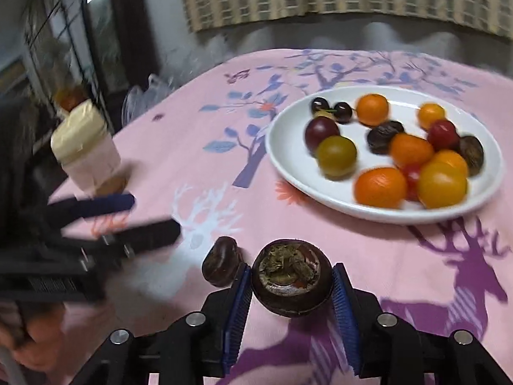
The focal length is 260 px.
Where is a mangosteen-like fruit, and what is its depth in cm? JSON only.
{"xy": [291, 281], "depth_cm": 10.6}
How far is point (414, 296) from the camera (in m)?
0.158
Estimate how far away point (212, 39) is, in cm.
110.2
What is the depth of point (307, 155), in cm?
27.5
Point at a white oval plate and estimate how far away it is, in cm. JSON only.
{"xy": [490, 179], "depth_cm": 18.8}
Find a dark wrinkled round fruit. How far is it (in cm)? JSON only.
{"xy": [221, 262], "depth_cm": 17.8}
